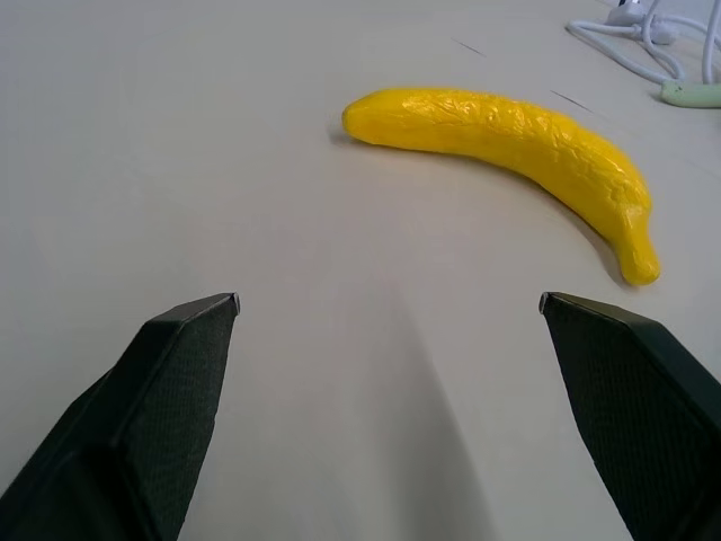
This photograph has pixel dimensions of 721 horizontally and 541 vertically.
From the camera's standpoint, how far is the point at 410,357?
0.508 feet

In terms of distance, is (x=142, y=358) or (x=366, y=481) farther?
(x=366, y=481)

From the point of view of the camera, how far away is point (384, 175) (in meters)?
0.225

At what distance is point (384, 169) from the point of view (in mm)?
228

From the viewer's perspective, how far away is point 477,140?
8.70 inches

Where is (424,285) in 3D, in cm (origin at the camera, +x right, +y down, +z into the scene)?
(2.8, 0.6, 17.9)

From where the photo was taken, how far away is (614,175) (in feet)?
0.672

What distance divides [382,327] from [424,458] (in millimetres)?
47

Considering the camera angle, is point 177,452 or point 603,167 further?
point 603,167

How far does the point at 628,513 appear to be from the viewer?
69 millimetres

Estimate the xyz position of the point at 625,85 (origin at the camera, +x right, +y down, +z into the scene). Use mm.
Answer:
(225, -153, 364)

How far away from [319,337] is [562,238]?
5.49 inches

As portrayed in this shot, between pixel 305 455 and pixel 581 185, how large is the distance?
17.8 cm

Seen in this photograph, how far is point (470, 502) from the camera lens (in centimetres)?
12.6

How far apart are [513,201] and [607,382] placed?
6.75 inches

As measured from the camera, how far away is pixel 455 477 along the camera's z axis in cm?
13.1

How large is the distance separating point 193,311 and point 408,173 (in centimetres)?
17.0

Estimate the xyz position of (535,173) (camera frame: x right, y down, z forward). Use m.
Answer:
(0.092, -0.049, 0.225)

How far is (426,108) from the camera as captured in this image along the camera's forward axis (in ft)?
0.703

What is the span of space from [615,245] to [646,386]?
168 mm

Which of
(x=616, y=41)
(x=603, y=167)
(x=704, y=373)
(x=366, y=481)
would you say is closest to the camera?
(x=704, y=373)

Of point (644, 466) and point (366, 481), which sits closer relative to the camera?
point (644, 466)

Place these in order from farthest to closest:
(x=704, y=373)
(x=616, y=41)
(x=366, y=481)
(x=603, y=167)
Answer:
(x=616, y=41) → (x=603, y=167) → (x=366, y=481) → (x=704, y=373)
